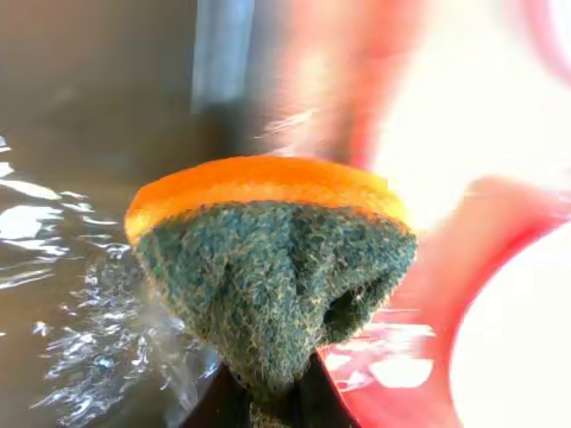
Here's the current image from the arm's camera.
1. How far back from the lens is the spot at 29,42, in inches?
4.7in
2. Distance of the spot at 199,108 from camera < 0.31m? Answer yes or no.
Yes
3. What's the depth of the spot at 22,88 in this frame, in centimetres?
12.1cm
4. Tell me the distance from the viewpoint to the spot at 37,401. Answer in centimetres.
14.6cm
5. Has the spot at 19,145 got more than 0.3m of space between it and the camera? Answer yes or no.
No
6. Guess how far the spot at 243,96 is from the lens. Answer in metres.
0.151m
